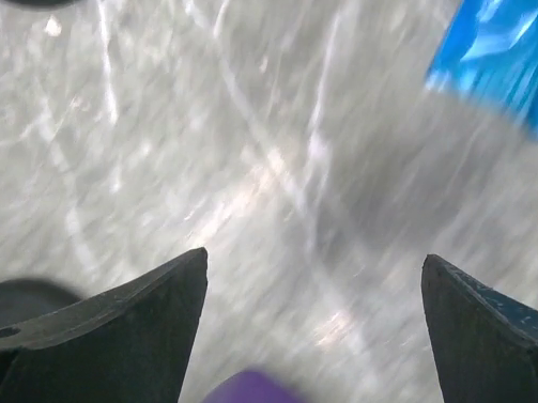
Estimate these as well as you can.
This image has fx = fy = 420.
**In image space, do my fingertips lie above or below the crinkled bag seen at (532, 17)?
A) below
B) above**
A)

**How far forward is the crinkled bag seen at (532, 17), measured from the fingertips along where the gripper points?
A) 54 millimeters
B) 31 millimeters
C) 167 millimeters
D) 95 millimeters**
C)

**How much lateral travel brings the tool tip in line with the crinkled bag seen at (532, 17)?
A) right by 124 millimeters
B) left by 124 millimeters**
A)

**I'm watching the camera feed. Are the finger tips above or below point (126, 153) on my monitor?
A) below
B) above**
A)

